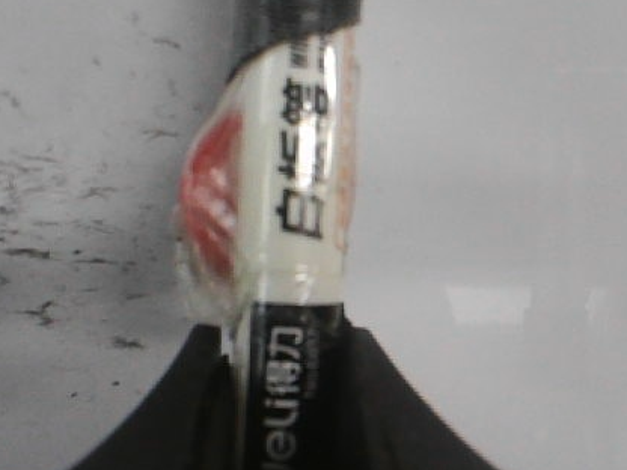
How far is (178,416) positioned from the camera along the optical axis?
0.299 feet

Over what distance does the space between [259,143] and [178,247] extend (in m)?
0.03

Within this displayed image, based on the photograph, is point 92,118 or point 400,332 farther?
point 400,332

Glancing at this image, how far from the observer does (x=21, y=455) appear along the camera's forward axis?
18.5 cm

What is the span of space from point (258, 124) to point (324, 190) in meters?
0.01

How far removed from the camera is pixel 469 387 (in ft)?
0.59

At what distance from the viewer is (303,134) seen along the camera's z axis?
0.11 metres

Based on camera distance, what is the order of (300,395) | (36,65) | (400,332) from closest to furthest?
(300,395), (36,65), (400,332)

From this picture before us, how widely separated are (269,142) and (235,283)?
0.02 m

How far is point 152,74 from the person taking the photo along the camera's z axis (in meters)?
0.13

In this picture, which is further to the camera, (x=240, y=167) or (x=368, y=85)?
(x=368, y=85)

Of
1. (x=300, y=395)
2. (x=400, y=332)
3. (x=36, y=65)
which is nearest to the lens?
(x=300, y=395)

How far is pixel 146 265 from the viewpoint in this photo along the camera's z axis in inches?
6.21

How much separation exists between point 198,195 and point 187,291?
0.02 metres

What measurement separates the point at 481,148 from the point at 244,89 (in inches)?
2.23

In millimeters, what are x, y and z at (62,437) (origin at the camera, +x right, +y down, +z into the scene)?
(-62, 50, 183)

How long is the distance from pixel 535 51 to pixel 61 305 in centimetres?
11.1

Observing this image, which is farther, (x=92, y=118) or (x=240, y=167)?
(x=92, y=118)

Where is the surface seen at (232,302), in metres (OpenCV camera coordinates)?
(-0.012, 0.010, 0.112)

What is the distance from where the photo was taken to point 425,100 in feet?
0.46

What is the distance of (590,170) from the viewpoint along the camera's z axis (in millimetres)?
150

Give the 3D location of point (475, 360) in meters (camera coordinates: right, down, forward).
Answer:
(0.038, 0.029, 0.177)

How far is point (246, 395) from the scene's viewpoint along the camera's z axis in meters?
0.11
